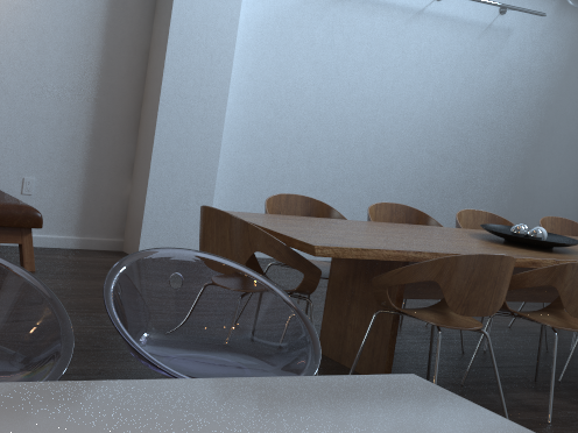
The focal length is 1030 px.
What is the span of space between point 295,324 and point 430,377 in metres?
3.45

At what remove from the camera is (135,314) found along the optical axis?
2448 mm

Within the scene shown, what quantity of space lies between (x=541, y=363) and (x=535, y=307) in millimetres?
2074

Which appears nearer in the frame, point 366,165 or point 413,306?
point 413,306

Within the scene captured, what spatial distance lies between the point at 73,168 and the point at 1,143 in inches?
24.1

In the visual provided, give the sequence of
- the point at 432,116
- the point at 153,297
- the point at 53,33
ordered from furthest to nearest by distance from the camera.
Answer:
the point at 432,116 > the point at 53,33 > the point at 153,297

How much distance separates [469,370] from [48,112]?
3799 mm

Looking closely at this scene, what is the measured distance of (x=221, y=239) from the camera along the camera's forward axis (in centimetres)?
505

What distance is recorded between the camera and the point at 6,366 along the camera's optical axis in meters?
2.13

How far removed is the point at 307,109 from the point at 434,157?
1548 mm

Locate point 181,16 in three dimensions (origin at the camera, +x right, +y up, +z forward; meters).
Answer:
(-0.83, 1.54, 7.87)

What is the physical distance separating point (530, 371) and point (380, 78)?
3.79 meters

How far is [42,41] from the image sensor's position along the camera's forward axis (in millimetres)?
7610

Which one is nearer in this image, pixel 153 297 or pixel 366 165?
pixel 153 297

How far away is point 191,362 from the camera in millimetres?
2427

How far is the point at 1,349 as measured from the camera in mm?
2178

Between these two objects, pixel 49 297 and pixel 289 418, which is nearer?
pixel 289 418

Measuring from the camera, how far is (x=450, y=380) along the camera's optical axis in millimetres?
5845

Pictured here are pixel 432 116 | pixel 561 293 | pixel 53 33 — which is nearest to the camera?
pixel 561 293

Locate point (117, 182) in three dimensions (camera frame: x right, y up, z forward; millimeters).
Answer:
(-1368, 273, 8155)

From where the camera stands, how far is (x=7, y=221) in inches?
267

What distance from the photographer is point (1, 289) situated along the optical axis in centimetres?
222

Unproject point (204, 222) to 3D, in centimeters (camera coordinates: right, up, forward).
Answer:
(-42, -3, 517)
